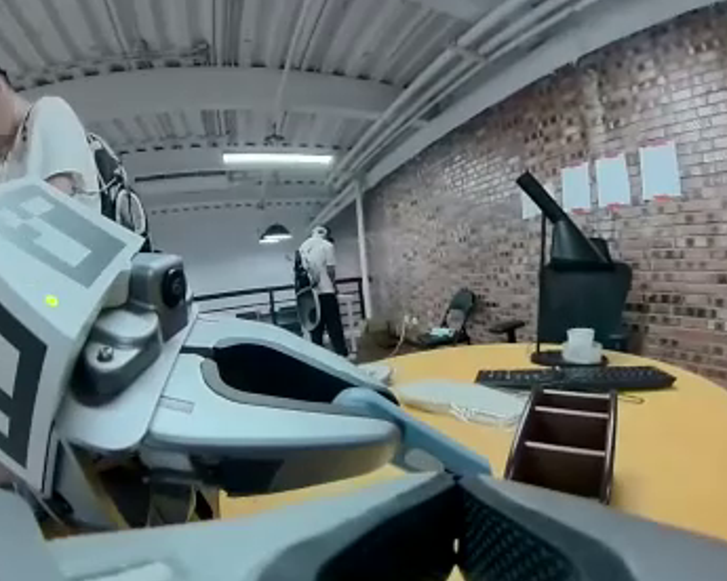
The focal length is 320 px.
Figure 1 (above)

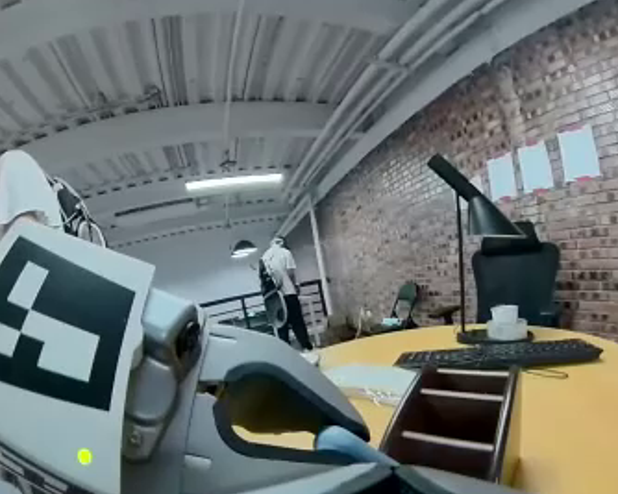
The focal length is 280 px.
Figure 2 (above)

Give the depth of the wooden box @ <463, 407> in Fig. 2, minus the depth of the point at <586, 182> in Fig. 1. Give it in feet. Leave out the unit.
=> -4.7
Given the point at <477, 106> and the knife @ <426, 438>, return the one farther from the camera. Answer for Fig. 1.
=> point at <477, 106>
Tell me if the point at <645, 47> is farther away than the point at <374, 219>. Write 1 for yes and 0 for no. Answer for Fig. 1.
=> 0
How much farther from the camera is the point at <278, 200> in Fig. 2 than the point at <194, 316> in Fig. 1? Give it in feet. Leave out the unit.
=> 18.9
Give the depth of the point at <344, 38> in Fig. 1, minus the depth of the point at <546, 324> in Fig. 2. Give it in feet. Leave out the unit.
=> 5.2
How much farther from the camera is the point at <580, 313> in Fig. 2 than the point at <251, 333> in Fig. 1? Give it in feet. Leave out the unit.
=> 3.1
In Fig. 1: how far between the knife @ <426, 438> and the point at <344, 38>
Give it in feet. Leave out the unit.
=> 10.5
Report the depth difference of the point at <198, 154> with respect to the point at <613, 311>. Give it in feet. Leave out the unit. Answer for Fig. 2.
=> 10.7
